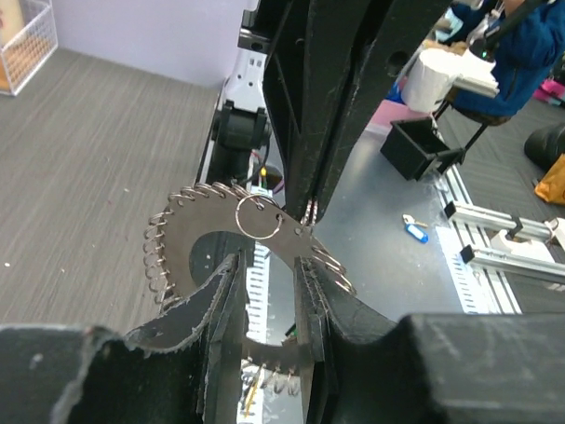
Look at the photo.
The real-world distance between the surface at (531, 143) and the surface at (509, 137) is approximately 19.2cm.
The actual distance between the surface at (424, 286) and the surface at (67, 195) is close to 57.7cm.
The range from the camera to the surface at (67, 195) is 52.6cm.
